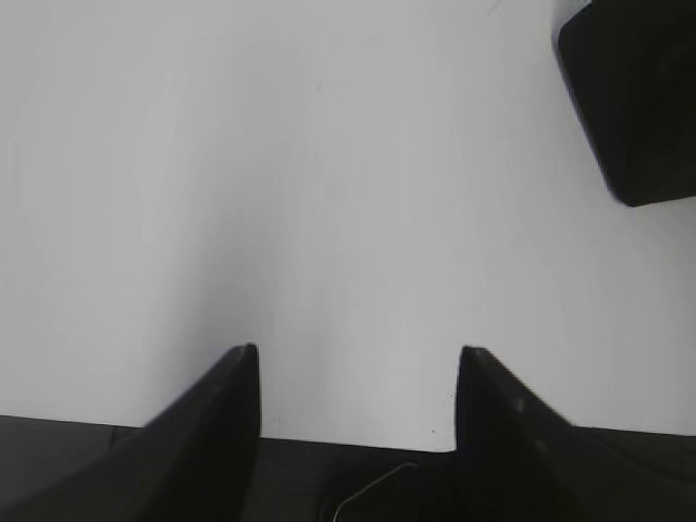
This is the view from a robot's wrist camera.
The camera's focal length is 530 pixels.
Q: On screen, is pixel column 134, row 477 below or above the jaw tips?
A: Below.
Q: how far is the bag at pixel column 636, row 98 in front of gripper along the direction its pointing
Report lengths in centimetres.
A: 27.1 centimetres.
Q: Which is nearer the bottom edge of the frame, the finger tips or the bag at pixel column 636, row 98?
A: The finger tips.
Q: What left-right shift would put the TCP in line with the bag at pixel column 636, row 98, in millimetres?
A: Right: 187 millimetres.
